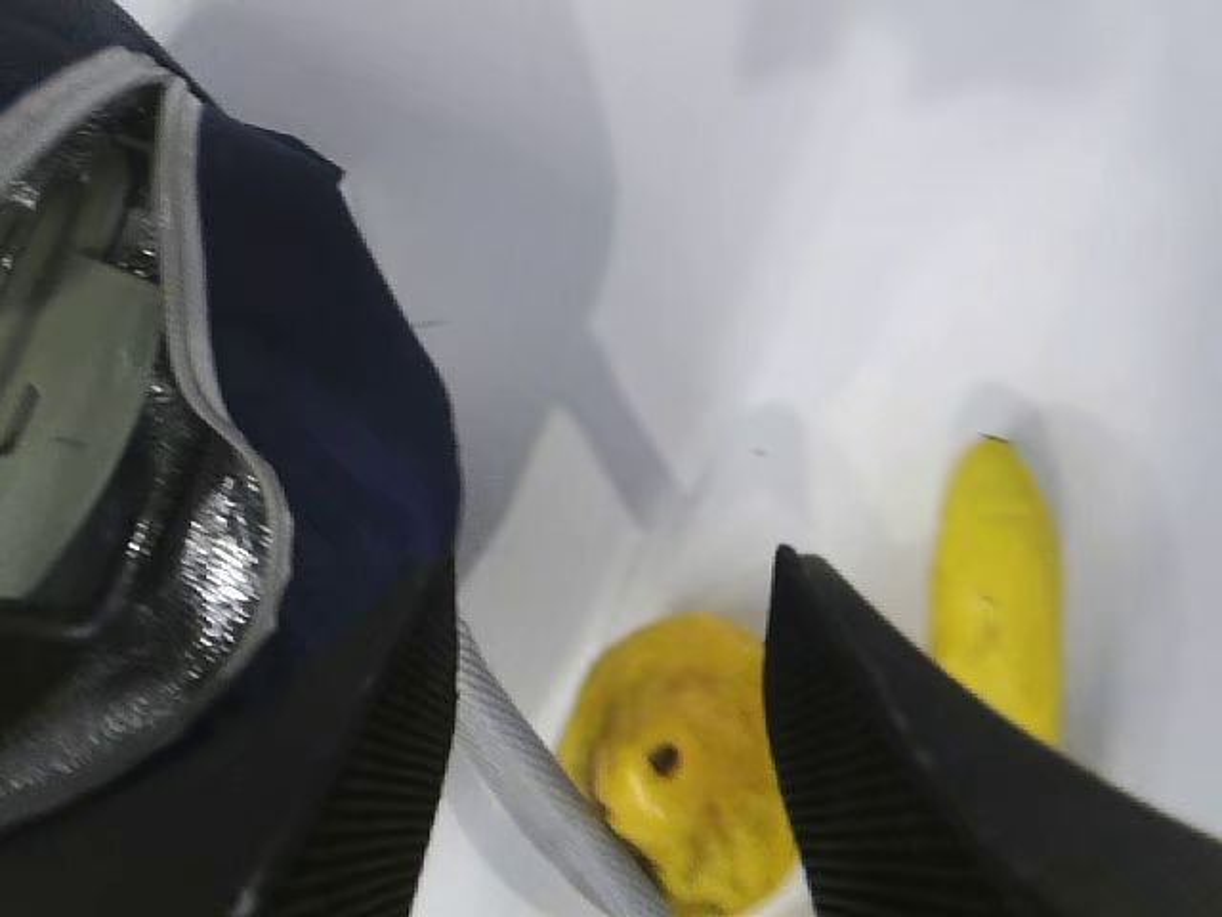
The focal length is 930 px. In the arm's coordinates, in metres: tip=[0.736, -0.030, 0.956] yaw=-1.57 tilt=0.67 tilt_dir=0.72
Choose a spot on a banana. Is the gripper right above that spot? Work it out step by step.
Banana: pixel (993, 595)
Spot straight below the gripper: (849, 544)
Offset right in the image ≈ 0.037 m
Offset up in the image ≈ -0.009 m
Image right, in the arm's axes = (cos(yaw), sin(yaw)) = (cos(-1.57), sin(-1.57)) = (0.001, -1.000)
Image up, in the arm's axes = (-sin(yaw), cos(yaw)) = (1.000, 0.001)
Move = offset right × image right + offset up × image up = 0.037 × (0.001, -1.000) + (-0.009) × (1.000, 0.001) = (-0.009, -0.037) m
Goal = tip + move = (0.736, -0.030) + (-0.009, -0.037) = (0.727, -0.067) m
Length of the move = √((-0.009)² + (-0.037)²) = 0.038 m
Lined up (within 0.02 m)? 0.038 ≥ 0.02, so no
